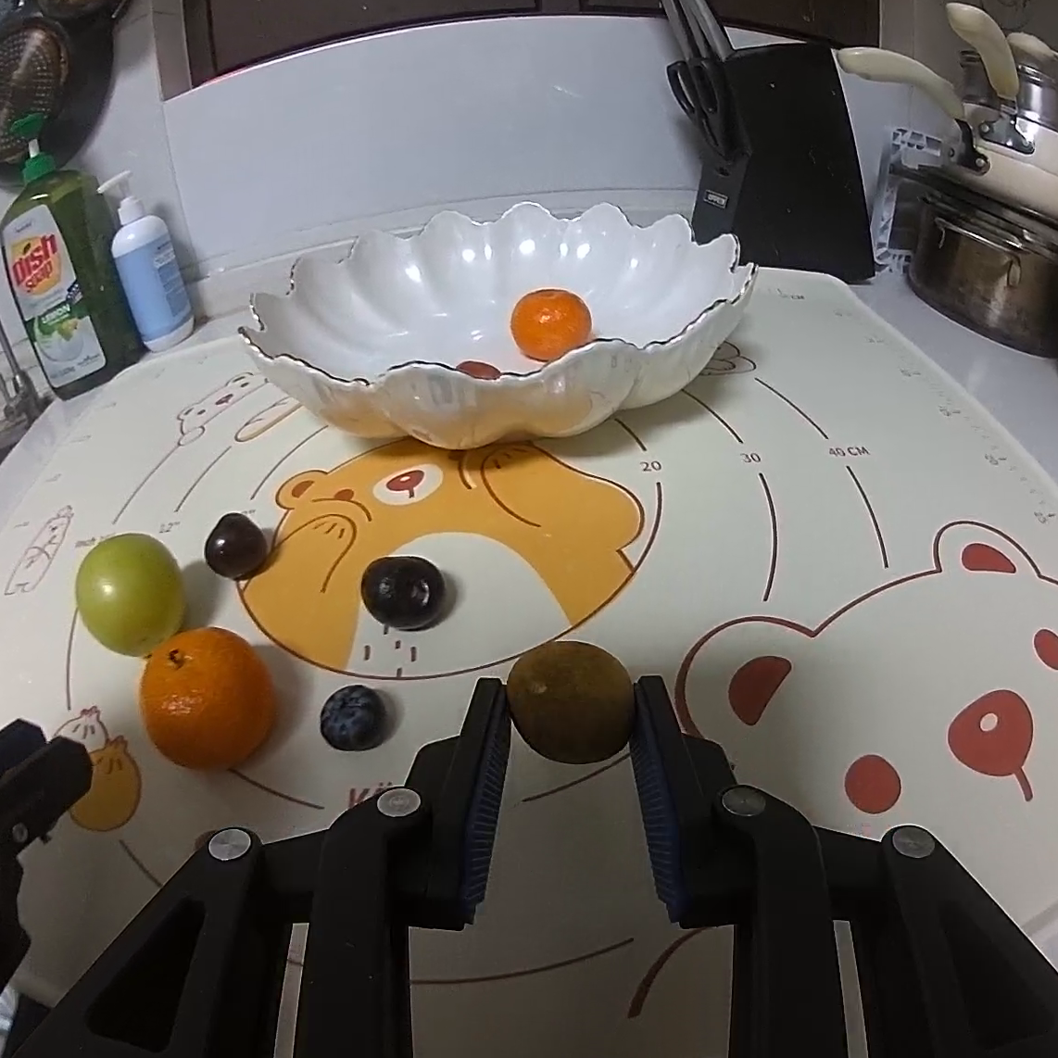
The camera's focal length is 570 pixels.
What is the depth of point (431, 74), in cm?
37.2
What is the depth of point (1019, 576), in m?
0.20
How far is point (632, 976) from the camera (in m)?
0.11
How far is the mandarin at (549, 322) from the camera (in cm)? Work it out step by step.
True span ≈ 4.4 cm
Endpoints: (514, 340), (586, 304)
Span in pixels = √((586 - 514)² + (340 - 304)²) = 80 px
Distance = focal length × true span / span in pixels = 570 × 4.4 / 80 = 31.4 cm
